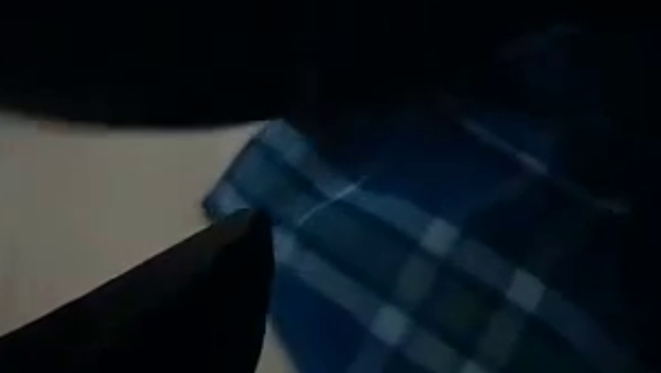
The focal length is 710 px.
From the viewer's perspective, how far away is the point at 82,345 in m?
0.07

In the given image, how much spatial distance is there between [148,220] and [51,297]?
3.3cm

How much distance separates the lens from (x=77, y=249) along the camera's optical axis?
21.3 centimetres

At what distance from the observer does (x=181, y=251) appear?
0.308 feet

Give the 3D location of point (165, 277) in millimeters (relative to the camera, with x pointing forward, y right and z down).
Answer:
(85, -18, 10)

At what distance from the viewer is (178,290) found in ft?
0.27

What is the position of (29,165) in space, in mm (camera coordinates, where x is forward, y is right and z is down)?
(235, -92, -7)

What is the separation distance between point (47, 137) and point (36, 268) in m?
0.04

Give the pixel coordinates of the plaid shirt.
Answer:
(446, 310)

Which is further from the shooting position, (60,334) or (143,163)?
(143,163)

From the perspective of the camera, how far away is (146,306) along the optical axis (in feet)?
0.25

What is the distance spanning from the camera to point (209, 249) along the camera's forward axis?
9.3 cm

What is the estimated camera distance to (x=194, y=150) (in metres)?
0.21

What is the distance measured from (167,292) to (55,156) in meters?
0.17

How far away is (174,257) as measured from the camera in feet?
0.30

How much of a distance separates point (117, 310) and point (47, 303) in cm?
14.4
